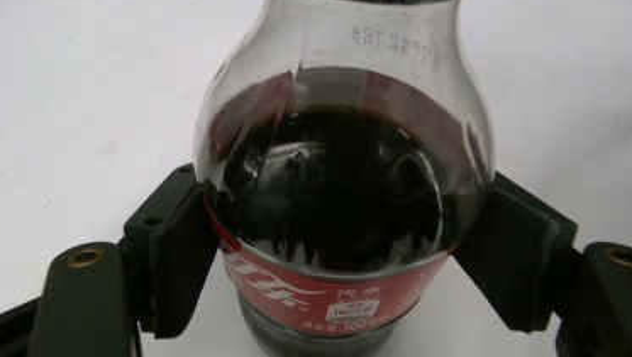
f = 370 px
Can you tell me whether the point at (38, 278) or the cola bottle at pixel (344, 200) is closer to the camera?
The cola bottle at pixel (344, 200).
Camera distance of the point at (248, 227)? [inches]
Approx. 2.8 inches.
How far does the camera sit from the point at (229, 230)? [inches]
Approx. 3.0 inches.
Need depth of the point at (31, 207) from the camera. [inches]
Approx. 7.4 inches.
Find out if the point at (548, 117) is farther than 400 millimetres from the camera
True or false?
False.
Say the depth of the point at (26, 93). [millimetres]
Approx. 235 millimetres.
